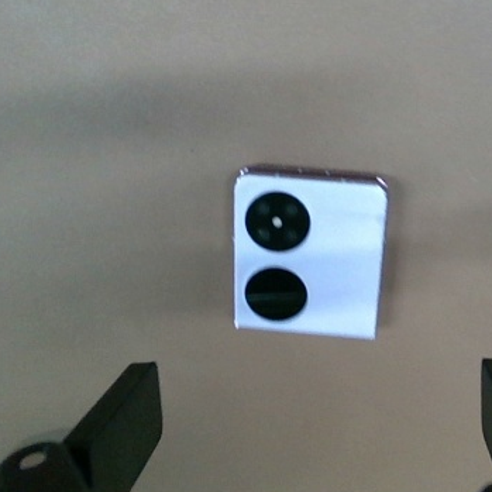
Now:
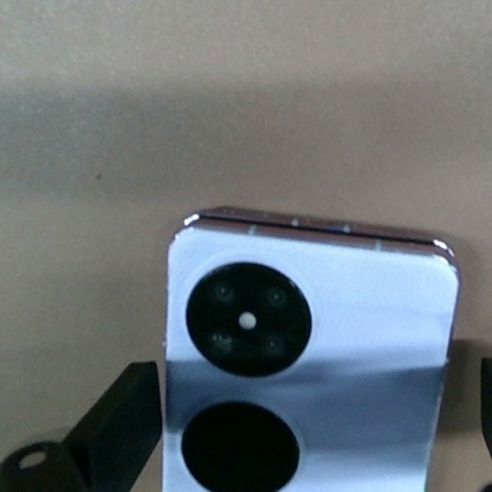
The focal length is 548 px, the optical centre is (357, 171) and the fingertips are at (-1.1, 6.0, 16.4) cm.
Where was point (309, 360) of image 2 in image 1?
[309, 242]
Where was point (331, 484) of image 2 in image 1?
[325, 313]
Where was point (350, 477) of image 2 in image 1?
[335, 309]
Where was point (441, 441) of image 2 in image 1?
[387, 293]
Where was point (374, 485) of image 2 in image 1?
[348, 314]
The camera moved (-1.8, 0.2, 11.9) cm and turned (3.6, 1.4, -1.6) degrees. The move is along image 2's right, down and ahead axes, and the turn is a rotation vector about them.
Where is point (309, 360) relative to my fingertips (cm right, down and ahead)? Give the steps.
Match in image 1: (309, 242)
Lens distortion: small
Corrected for the turn = (309, 242) rotated by (-3.6, -1.4, 1.6) degrees = (292, 276)
Disparity in y = 276 - 360 = -84 px
Pixels from centre = 276 - 171 = 105 px
Depth = (focal length × move down - pixels from centre × move ahead) / disparity = (548 × 0.2 - 105 × 11.9) / (-84) = (109.6 - 1249.5) / (-84) = -1139.9 / (-84) = 13.6 cm
Right of the camera = (x - centre x) × depth / focal length = (309 - 357) × 13.6 / 548 = -1.2 cm
Down from the camera = (y - centre y) × depth / focal length = (360 - 171) × 13.6 / 548 = 4.7 cm
Offset = (right, down, depth) - fingertips = (-1.2, 4.7, 13.6) - (-1.1, 6.0, 16.4) = (-0.1, -1.3, -2.8) cm
Between the fingers? maybe
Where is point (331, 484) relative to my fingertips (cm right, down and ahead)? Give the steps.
Match in image 1: (325, 313)
Lens distortion: small
Corrected for the turn = (325, 313) rotated by (-3.6, -1.4, 1.6) degrees = (306, 350)
Disparity in y = 350 - 484 = -134 px
Pixels from centre = 350 - 171 = 179 px
Depth = (focal length × move down - pixels from centre × move ahead) / disparity = (548 × 0.2 - 179 × 11.9) / (-134) = (109.6 - 2130.1) / (-134) = -2020.5 / (-134) = 15.1 cm
Right of the camera = (x - centre x) × depth / focal length = (331 - 357) × 15.1 / 548 = -0.7 cm
Down from the camera = (y - centre y) × depth / focal length = (484 - 171) × 15.1 / 548 = 8.6 cm
Offset = (right, down, depth) - fingertips = (-0.7, 8.6, 15.1) - (-1.1, 6.0, 16.4) = (0.4, 2.6, -1.3) cm
Between the fingers? no
